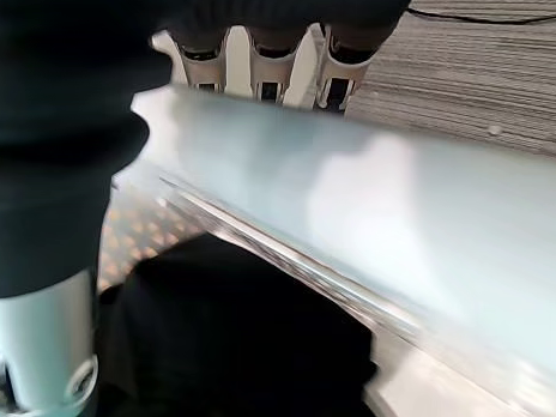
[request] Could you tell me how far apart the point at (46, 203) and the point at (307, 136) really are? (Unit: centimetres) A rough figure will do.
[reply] 7 centimetres
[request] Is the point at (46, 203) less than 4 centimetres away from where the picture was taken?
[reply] No
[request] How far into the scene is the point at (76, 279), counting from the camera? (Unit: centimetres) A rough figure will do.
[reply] 7 centimetres
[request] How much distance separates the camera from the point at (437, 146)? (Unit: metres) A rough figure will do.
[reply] 0.10 metres
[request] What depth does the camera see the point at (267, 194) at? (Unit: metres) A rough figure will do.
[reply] 0.12 metres
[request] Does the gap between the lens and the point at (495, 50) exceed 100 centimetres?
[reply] No
